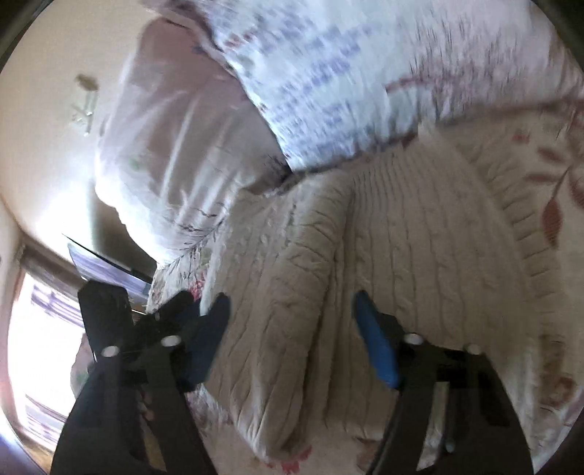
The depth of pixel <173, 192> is 309 mm.
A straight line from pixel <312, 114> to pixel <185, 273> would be 408 mm long.
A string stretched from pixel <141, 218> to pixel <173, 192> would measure 124 mm.
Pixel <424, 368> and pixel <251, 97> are 270 mm apart.
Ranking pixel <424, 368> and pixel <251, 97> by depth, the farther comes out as pixel <251, 97>.
